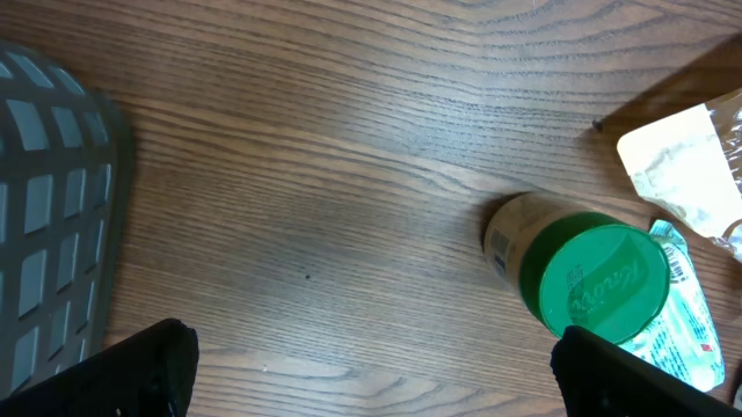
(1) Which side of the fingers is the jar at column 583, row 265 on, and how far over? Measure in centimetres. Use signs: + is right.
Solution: 10.2
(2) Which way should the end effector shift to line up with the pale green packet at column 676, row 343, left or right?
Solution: right
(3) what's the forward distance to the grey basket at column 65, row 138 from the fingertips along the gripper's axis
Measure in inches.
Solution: 3.3
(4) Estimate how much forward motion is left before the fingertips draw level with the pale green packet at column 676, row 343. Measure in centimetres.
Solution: 11.5
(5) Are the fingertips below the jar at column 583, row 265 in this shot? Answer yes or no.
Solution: Yes.
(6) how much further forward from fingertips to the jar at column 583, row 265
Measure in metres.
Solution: 0.078
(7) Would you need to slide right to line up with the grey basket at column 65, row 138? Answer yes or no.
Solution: No.
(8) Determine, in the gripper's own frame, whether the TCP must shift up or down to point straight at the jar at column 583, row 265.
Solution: down
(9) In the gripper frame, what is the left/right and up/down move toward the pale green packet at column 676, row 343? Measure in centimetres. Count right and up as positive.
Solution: [20.5, -11.9]
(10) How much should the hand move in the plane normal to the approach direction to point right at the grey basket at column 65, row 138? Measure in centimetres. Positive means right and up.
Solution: [-12.9, 3.0]
